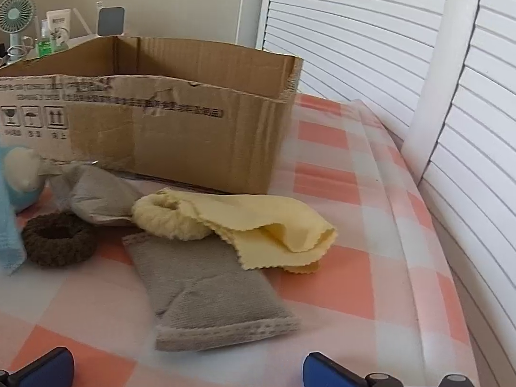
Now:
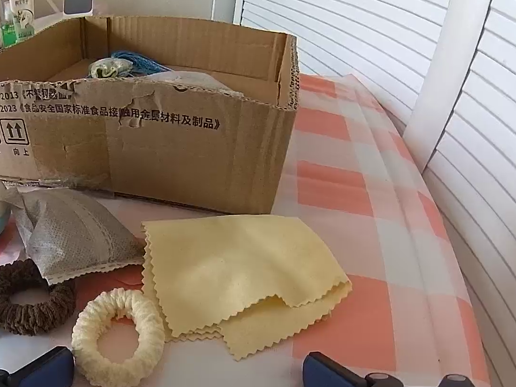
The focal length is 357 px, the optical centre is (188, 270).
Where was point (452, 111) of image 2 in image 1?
[443, 123]
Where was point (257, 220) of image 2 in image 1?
[253, 198]
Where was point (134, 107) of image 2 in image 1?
[156, 99]
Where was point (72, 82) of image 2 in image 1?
[108, 77]
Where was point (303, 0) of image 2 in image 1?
[318, 31]
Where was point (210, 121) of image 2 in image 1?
[216, 110]
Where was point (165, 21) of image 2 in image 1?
[189, 43]
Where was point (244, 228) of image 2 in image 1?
[242, 201]
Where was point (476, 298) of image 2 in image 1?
[469, 297]
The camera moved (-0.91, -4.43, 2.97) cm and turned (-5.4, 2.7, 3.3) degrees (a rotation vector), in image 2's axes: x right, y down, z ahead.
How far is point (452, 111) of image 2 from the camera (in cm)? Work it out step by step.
Same point in image 1: (443, 123)
Lens distortion: too large to triangulate
Estimated depth: about 25.9 cm
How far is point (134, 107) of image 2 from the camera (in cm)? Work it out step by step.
Same point in image 1: (156, 99)
Lens distortion: too large to triangulate
Estimated depth: about 16.9 cm
